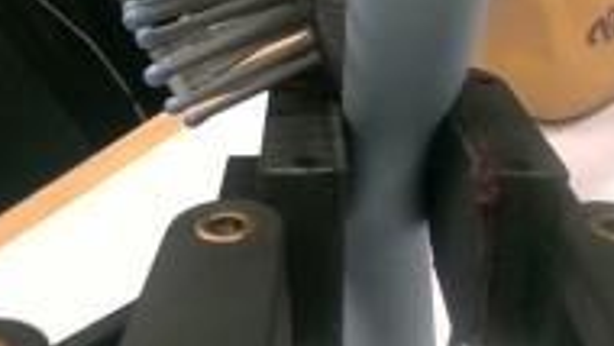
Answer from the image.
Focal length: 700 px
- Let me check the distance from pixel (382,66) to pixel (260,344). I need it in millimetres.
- 42 mm
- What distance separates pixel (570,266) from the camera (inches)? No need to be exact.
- 3 in
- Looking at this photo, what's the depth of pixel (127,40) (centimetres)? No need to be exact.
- 164 cm
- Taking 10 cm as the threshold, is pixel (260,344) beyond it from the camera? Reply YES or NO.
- NO
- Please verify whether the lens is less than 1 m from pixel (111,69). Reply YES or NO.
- NO
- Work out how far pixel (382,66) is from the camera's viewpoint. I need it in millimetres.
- 89 mm
